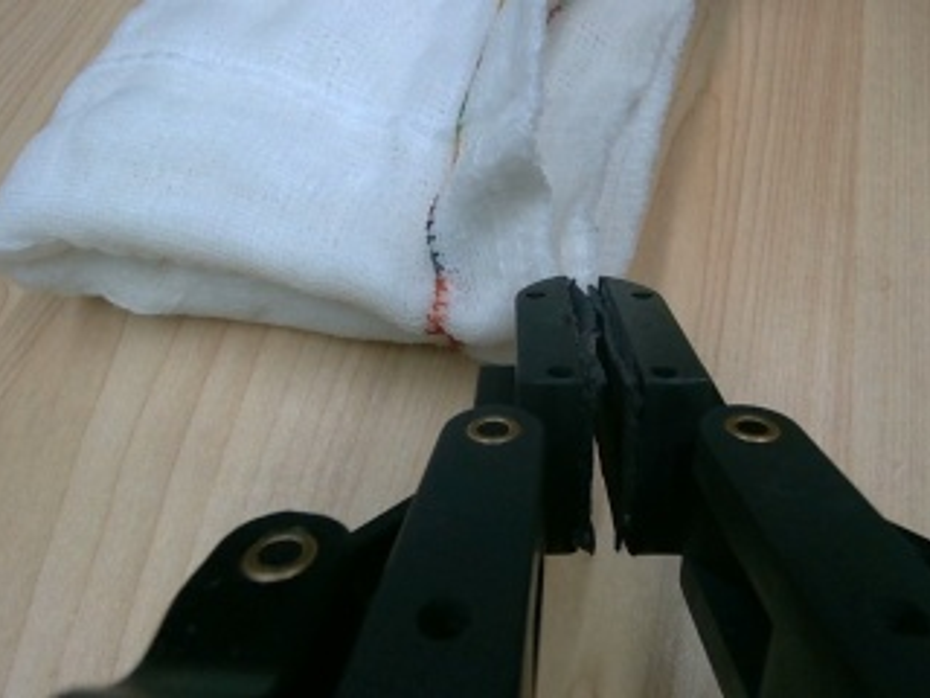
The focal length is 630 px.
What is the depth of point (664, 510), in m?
0.084
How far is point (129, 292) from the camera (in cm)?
13.7
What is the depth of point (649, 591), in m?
0.115
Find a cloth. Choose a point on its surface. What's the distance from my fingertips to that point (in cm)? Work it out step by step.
Where the fingertips would meet: at (597, 360), depth ≈ 11.2 cm
Cloth: at (324, 167), depth ≈ 13.0 cm
Forward = object depth − fingertip depth = 13.0 − 11.2 = 1.8 cm
Right of the fingertips ≈ -5.5 cm
Down from the fingertips ≈ -4.0 cm
Straight-line distance = √(forward² + right² + down²) = √(1.8² + (-5.5)² + (-4.0)²) = 7.0 cm
